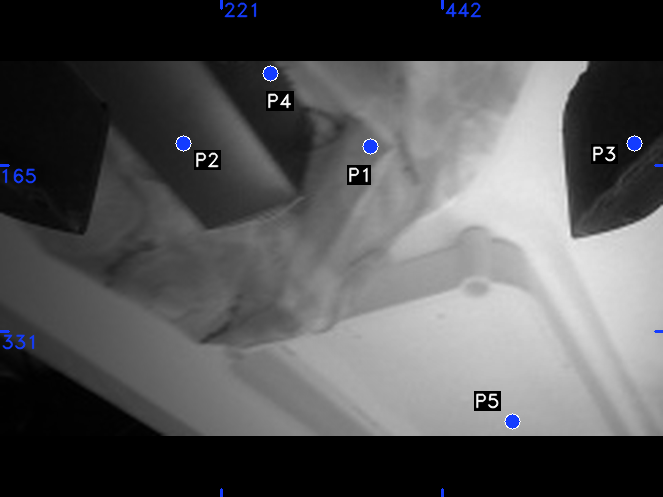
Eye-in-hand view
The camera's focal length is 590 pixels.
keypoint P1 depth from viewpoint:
202 millimeters
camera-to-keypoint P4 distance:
248 millimeters
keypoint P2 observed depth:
230 millimeters
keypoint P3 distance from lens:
67 millimeters
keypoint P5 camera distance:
461 millimeters
